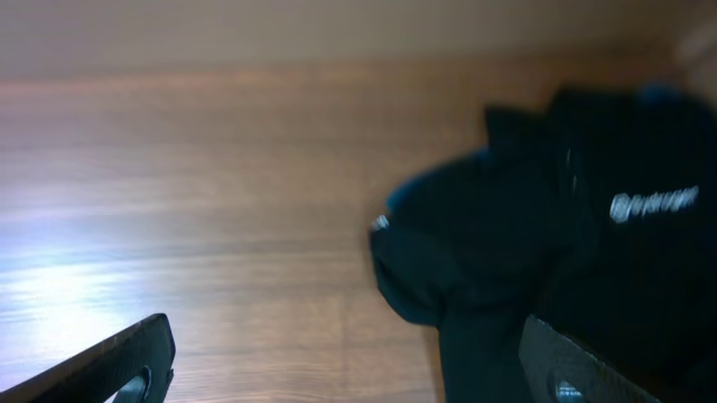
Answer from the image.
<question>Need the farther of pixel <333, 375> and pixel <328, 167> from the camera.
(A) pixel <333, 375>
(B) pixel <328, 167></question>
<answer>(B) pixel <328, 167></answer>
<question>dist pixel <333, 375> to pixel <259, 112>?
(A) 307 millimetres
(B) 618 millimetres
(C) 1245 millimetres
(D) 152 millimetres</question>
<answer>(A) 307 millimetres</answer>
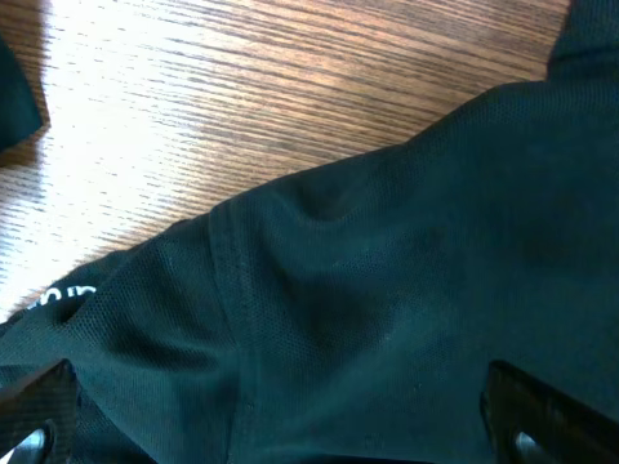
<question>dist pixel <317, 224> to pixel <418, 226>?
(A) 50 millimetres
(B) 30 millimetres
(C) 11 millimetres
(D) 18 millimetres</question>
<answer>(B) 30 millimetres</answer>
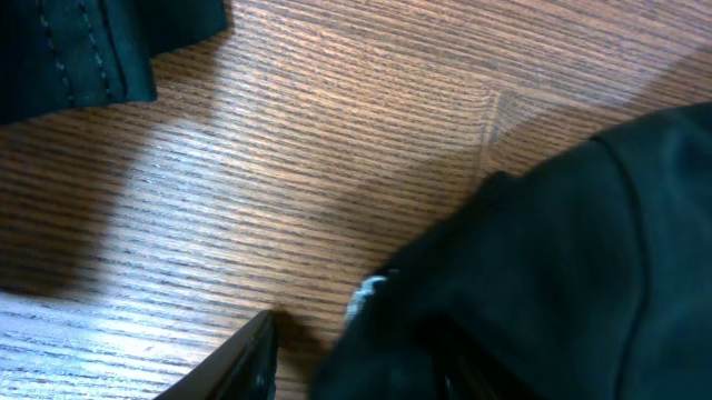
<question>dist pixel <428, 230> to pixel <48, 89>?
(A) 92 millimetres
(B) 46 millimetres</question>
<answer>(A) 92 millimetres</answer>
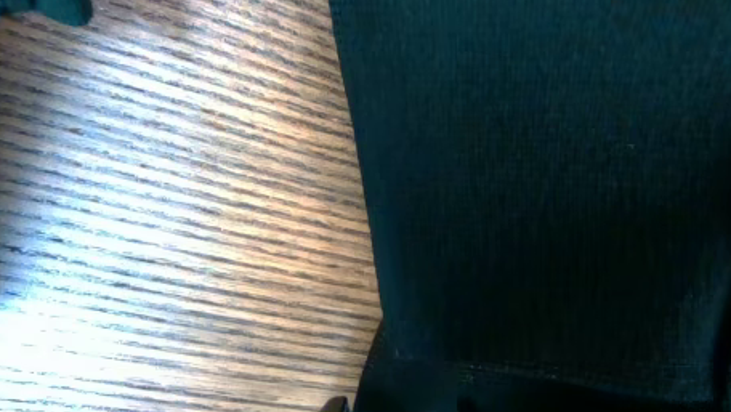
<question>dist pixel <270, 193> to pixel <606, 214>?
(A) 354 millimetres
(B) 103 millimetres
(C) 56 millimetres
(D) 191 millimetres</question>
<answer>(C) 56 millimetres</answer>
